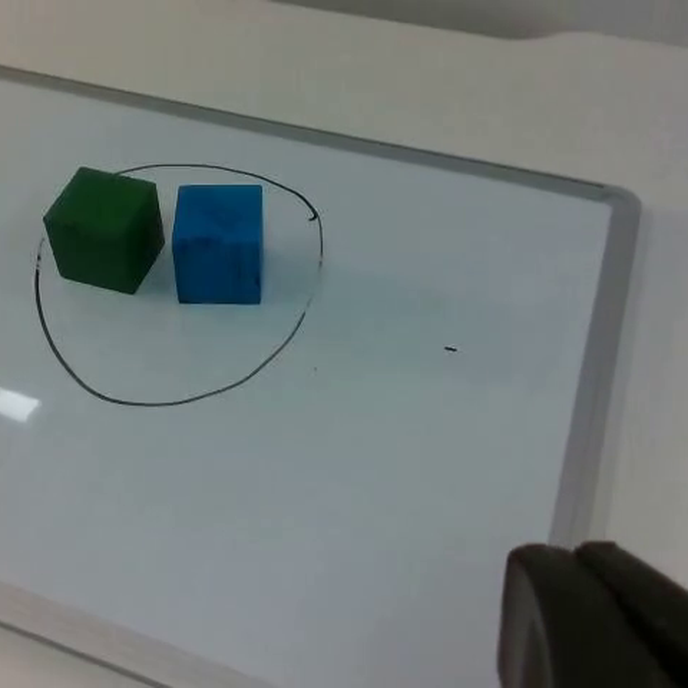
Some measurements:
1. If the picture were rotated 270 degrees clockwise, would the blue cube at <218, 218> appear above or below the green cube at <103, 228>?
above
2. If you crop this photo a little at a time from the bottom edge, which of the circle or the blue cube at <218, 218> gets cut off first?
the circle
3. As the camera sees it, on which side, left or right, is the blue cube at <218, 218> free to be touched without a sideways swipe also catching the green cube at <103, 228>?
right
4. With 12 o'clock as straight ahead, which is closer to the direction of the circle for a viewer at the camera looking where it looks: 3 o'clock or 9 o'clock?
9 o'clock
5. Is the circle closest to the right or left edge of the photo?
left
